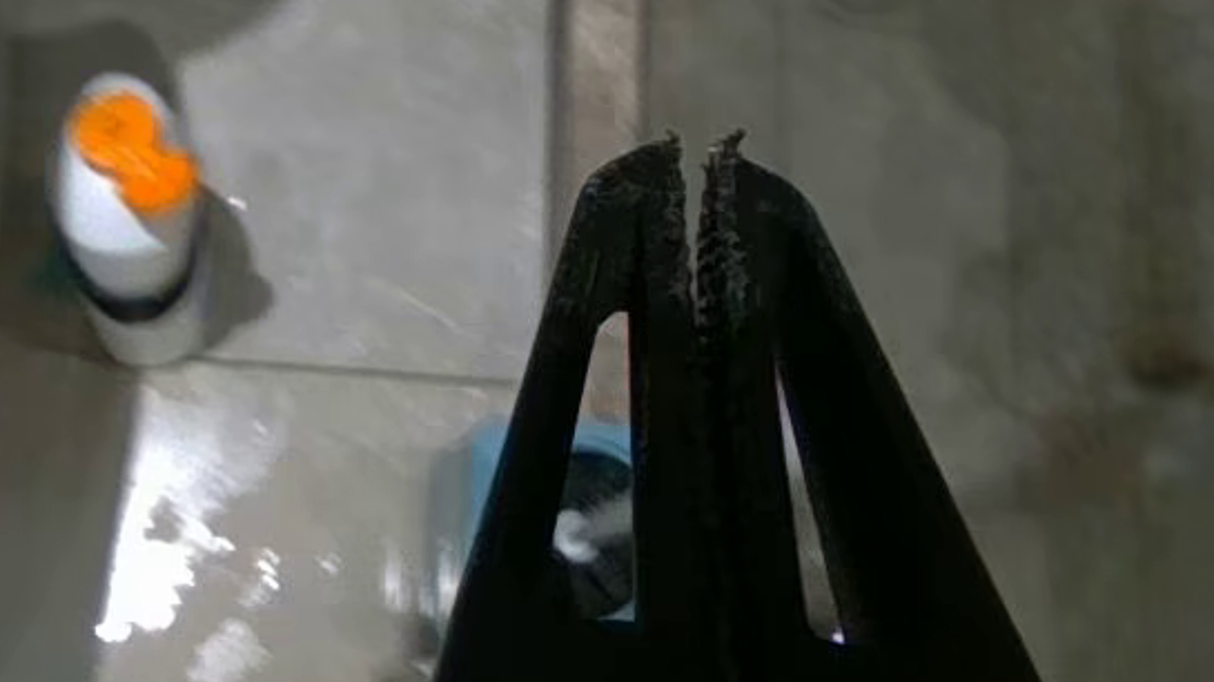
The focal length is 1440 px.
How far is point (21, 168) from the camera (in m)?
0.781
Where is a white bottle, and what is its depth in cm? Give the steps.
Pixel: (123, 190)
Endpoints: (55, 224), (204, 215)
Size in the image = sqrt((204 - 55)**2 + (224 - 215)**2) = 149 px
Real size ~ 5.7 cm
Depth = focal length * real size / size in the image = 1440 * 5.7 / 149 = 55.1 cm
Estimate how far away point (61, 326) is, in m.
0.767
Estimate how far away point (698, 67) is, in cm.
85.8
